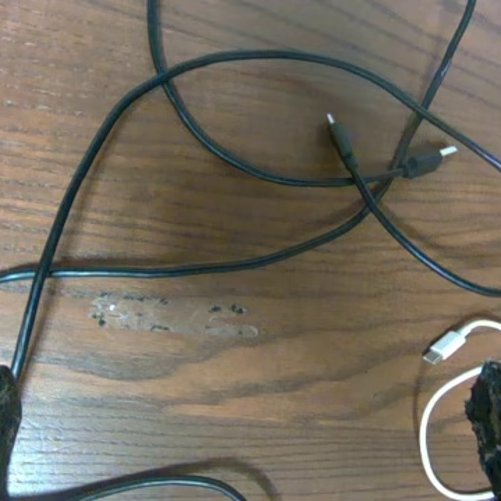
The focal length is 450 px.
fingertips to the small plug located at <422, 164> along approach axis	183 millimetres.
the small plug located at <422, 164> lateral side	Right.
